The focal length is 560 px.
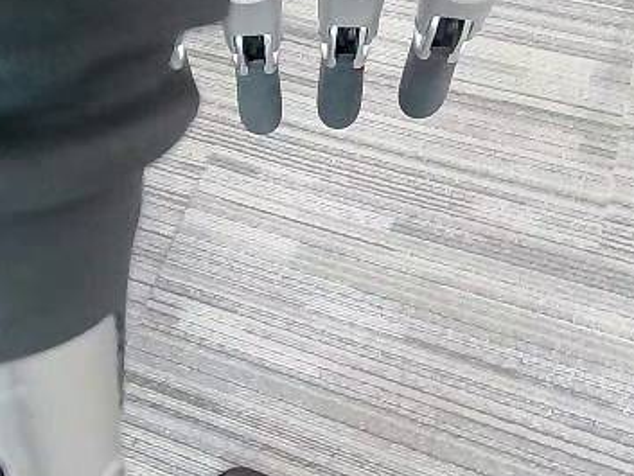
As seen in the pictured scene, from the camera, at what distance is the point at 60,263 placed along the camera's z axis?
5.8cm

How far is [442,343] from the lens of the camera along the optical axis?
53.3cm

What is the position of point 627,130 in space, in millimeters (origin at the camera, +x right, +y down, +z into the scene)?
(296, -102, 614)

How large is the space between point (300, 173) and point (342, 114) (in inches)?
15.10

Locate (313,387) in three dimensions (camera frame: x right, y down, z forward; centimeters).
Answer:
(-0.3, 13.6, 51.5)

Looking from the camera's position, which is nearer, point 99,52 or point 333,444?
point 99,52

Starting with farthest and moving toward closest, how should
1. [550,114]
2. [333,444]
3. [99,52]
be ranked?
[550,114] → [333,444] → [99,52]

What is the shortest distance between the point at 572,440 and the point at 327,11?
472 millimetres

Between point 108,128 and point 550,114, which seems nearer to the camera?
point 108,128

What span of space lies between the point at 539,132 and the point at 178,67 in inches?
23.58

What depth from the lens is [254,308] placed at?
0.538 m

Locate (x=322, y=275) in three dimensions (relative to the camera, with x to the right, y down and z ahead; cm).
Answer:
(0.4, 3.7, 55.0)

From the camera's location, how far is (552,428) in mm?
515

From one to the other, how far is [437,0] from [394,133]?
1.513ft

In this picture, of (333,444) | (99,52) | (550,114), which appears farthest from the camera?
(550,114)

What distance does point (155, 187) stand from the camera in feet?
1.891

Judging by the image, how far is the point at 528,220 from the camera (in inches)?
22.74

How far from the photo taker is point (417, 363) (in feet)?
1.728

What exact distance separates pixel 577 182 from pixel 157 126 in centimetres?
59.5

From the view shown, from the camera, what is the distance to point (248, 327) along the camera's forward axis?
531 millimetres

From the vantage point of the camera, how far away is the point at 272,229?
56.5cm

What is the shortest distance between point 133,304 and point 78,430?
49.2 centimetres

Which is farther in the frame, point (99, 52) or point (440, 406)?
point (440, 406)
